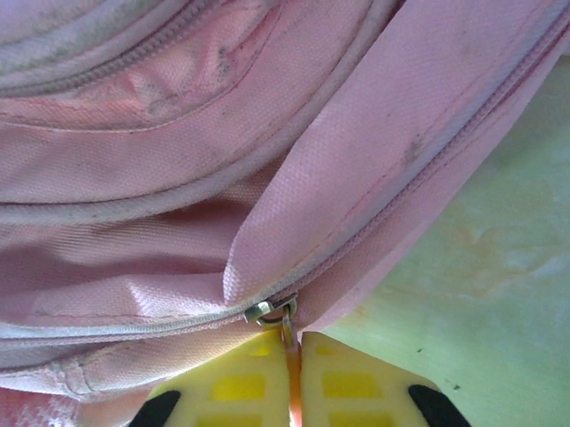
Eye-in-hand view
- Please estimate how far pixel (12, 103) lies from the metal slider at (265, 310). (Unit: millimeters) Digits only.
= 91
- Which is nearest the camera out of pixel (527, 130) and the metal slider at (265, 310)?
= metal slider at (265, 310)
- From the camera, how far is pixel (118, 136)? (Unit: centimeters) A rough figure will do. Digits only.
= 10
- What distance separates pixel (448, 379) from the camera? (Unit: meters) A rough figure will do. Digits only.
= 0.12
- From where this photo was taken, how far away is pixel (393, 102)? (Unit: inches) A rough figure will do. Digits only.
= 3
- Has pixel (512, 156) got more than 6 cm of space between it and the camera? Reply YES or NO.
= YES
